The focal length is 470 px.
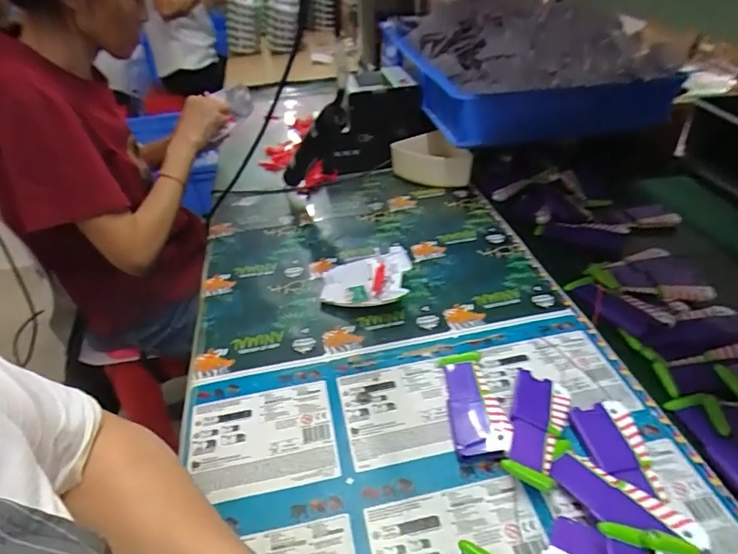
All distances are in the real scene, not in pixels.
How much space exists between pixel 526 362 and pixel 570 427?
3.51 inches

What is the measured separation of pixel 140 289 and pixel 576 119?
0.733 m

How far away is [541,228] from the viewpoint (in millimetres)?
690

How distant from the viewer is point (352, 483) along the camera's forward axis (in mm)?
407

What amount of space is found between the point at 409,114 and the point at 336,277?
0.349 meters

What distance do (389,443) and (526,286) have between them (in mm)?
279

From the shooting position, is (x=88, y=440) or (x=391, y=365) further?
(x=391, y=365)

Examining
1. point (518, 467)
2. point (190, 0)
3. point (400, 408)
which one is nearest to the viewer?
point (518, 467)

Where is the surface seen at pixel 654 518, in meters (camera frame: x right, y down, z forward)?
(0.213, 0.180, 0.353)

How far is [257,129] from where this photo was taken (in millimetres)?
1084

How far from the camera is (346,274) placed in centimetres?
60.3

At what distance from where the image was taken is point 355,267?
611 mm

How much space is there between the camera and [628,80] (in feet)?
2.177

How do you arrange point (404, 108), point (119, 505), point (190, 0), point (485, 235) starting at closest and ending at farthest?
point (119, 505) → point (485, 235) → point (404, 108) → point (190, 0)

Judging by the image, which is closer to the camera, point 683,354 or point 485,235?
point 683,354

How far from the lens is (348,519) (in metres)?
0.383

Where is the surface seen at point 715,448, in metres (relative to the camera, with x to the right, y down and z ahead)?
(0.302, 0.149, 0.413)

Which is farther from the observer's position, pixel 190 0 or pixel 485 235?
pixel 190 0

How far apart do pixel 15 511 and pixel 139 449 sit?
0.479 feet

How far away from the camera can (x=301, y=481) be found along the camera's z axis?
16.21 inches

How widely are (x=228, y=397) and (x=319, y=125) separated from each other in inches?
14.67

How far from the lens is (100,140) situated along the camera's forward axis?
655 mm

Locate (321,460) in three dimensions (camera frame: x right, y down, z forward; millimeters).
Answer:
(-42, 164, 424)
